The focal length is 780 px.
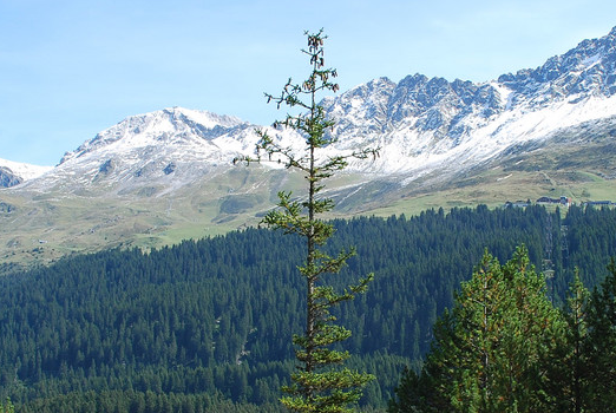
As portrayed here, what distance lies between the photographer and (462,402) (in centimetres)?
1637

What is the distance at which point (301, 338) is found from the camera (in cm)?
1672

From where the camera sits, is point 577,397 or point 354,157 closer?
point 577,397

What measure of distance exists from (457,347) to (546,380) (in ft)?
7.22

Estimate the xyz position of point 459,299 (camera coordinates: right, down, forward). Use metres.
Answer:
(3.67, 2.24, 18.41)

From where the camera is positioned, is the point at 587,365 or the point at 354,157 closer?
the point at 587,365

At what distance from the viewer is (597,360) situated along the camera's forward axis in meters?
15.9

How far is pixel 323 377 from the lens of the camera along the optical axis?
54.0 feet

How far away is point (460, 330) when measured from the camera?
1787 centimetres

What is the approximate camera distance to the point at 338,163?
690 inches

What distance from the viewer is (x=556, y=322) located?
60.6 ft

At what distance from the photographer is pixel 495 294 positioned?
18.2 metres

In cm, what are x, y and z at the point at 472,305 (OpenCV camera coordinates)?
(388, 232, 1792)

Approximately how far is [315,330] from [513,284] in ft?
20.6

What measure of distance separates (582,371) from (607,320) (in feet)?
4.19

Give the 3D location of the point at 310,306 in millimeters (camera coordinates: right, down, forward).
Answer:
(77, 2246, 17273)

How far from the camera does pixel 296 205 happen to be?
17.4 metres

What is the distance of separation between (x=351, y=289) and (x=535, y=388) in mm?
4716

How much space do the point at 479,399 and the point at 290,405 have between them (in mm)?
4051

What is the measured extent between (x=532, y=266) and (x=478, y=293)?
550 centimetres
